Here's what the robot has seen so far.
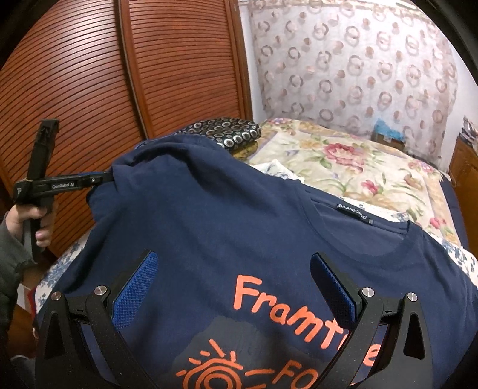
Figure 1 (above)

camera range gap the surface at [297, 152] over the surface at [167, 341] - 80cm
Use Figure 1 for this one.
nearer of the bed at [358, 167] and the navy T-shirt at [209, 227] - the navy T-shirt
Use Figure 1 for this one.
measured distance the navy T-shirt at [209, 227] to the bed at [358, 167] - 88cm
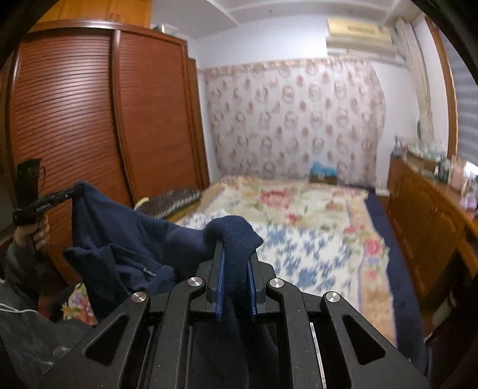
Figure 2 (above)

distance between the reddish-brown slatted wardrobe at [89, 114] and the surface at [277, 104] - 191cm
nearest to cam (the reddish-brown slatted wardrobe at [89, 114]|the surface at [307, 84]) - the reddish-brown slatted wardrobe at [89, 114]
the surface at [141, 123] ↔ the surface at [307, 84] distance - 179cm
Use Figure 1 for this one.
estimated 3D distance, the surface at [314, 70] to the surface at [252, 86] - 78cm
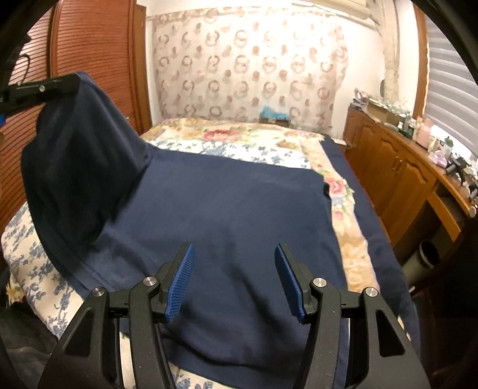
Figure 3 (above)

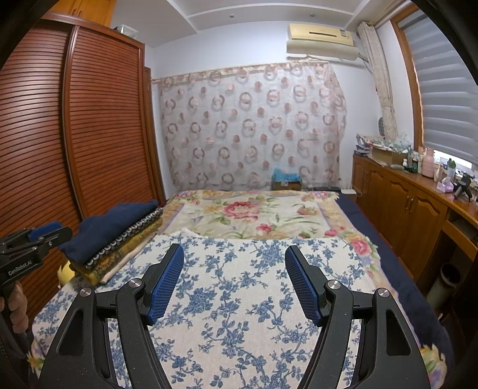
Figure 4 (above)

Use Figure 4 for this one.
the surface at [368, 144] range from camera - 145cm
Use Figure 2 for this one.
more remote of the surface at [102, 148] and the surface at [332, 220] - the surface at [332, 220]
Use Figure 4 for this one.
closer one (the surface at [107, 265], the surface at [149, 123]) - the surface at [107, 265]
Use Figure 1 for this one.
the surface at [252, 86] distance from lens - 190cm
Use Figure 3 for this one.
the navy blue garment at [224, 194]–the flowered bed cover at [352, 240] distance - 51cm
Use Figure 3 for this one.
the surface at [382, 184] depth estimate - 108cm
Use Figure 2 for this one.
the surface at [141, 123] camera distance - 101cm
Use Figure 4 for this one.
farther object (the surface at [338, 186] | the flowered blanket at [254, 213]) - the surface at [338, 186]
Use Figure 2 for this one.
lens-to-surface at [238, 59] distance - 186cm
